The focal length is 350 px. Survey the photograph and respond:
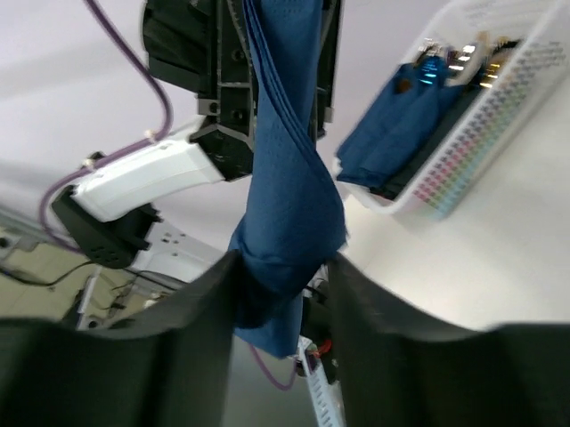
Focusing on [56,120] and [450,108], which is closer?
[450,108]

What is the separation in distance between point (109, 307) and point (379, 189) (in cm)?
68.0

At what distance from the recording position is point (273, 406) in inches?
24.73

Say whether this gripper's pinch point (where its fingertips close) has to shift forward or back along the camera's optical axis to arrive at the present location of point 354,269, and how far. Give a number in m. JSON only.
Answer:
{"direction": "back", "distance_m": 0.031}

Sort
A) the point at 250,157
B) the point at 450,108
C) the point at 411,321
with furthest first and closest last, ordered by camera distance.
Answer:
the point at 450,108
the point at 250,157
the point at 411,321

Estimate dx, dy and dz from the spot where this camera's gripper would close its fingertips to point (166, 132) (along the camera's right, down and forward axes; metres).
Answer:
(-0.120, -0.103, 0.200)

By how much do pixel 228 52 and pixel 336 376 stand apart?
48.5 cm

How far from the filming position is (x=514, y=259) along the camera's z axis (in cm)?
38.4

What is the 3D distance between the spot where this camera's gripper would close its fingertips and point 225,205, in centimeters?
67.7

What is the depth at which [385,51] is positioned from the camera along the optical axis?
716mm

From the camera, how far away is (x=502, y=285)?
1.248ft

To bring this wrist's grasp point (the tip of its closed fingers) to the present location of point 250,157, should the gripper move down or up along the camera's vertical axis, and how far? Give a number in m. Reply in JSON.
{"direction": "up", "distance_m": 0.073}

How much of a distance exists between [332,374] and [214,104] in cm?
46.3

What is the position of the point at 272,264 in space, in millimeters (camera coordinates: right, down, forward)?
(-5, 17, 130)

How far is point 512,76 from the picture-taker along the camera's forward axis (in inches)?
15.68

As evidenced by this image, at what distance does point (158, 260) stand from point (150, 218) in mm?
57

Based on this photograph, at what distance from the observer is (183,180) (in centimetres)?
35.7

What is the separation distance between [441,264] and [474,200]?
9.9cm

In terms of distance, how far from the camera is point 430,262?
0.484 metres

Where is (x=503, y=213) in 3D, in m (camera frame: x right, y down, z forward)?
(0.266, -0.006, 0.421)

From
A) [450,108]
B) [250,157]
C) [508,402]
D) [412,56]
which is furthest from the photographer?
[412,56]

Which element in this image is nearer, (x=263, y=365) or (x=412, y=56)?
(x=412, y=56)

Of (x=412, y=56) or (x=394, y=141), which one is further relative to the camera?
(x=412, y=56)

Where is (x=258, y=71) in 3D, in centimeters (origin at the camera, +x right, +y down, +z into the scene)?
(-0.9, -4.8, 11.2)

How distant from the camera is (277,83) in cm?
11.0

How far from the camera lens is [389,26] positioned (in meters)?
0.698

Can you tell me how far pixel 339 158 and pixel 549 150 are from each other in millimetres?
287
